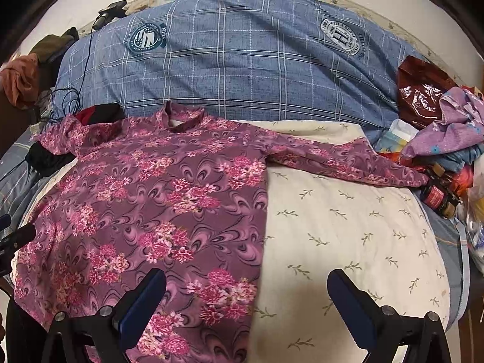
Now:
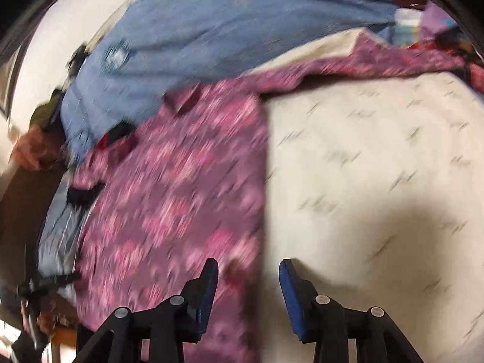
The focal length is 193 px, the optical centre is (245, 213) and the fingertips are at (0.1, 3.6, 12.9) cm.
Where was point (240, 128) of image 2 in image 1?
[245, 185]
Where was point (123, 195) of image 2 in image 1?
[103, 189]
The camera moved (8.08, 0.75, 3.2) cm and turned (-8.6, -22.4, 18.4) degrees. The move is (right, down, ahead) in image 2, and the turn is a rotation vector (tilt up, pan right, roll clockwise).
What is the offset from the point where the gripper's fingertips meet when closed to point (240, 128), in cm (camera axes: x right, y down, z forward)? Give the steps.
In image 1: (245, 185)
Lens distortion: small
With the camera's turn undone = (245, 185) rotated by (8.6, 22.4, -18.4) degrees = (309, 140)
Shift in x = 309 - 240 = 69 px
Pixels from centre = 309 - 245 = 64 px
Depth = (focal length * move right - pixels from centre * move ahead) / shift = (193 * 8.08 - 64 * 3.2) / 69 = (1559.44 - 204.8) / 69 = 1354.64 / 69 = 19.6 cm
Right of the camera: about -0.5 cm
Down from the camera: about -9.3 cm
Offset = (right, down, depth) - fingertips = (-0.5, -9.3, 19.6) - (0.1, 3.6, 12.9) = (-0.6, -12.9, 6.7) cm
Would the fingertips close on that exact spot? no
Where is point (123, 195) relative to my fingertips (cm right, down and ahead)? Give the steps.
In image 1: (103, 189)
Lens distortion: too large to triangulate
Estimated depth: about 28.3 cm
Right of the camera: about -20.9 cm
Down from the camera: about -3.0 cm
Offset = (right, down, depth) - fingertips = (-20.9, -3.0, 28.3) - (0.1, 3.6, 12.9) = (-21.0, -6.6, 15.4) cm
Would the fingertips close on that exact spot? no
